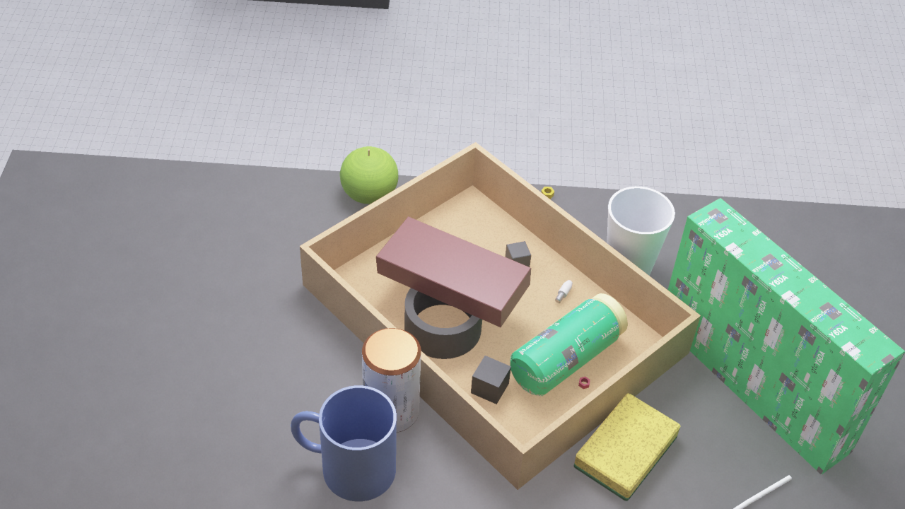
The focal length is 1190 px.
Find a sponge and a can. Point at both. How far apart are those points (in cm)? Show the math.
Sponge: at (626, 447), depth ≈ 136.1 cm
Can: at (394, 371), depth ≈ 130.3 cm
Difference in the image plane ≈ 27.9 cm
Depth difference = 136.1 − 130.3 = 5.8 cm
Straight-line distance = √(difference in the image plane² + depth difference²) = √(27.9² + 5.8²) = 28.5 cm
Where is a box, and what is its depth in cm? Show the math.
Location: (454, 271)
Edges: (388, 241), (520, 299)
Apparent span = √((520 − 388)² + (299 − 241)²) = 144 px
Physical span ≈ 18.1 cm
Distance = focal length × physical span ÷ apparent span = 1190 × 18.1 ÷ 144 = 149.6 cm
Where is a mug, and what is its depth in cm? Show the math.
Location: (354, 428)
Edges: (329, 396), (384, 491)
Apparent span = √((384 − 329)² + (491 − 396)²) = 110 px
Physical span ≈ 12.7 cm
Distance = focal length × physical span ÷ apparent span = 1190 × 12.7 ÷ 110 = 137.4 cm
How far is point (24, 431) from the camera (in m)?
1.373
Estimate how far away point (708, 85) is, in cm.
292.4
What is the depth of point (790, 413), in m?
1.374
